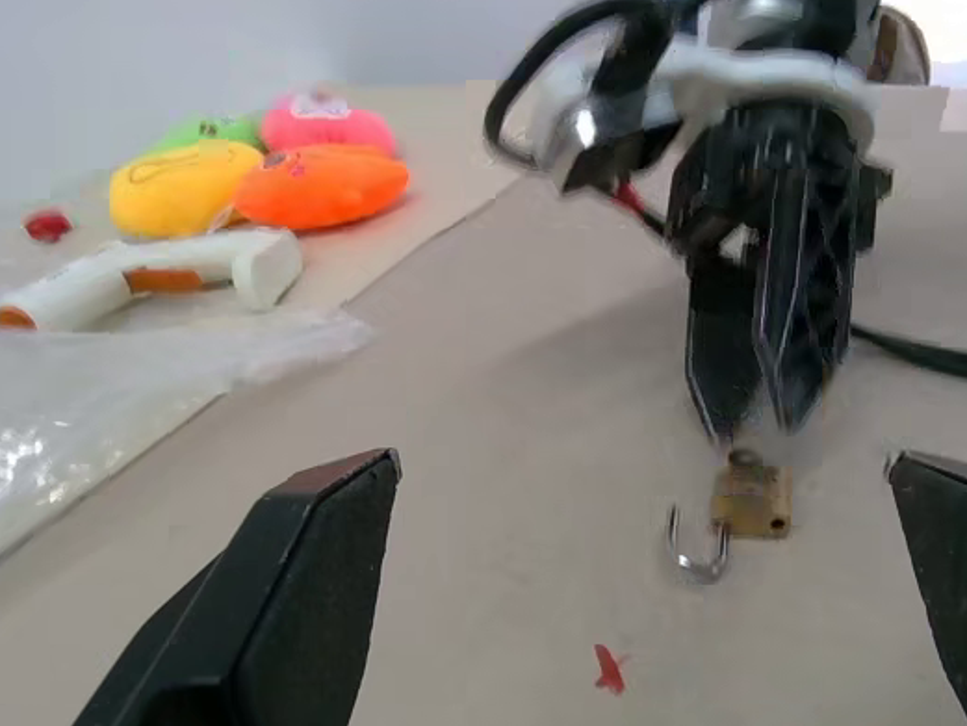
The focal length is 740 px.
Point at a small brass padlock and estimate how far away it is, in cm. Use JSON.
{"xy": [752, 492], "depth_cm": 22.8}
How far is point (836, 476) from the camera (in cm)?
24.0
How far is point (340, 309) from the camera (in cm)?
37.8
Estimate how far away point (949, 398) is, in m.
0.262
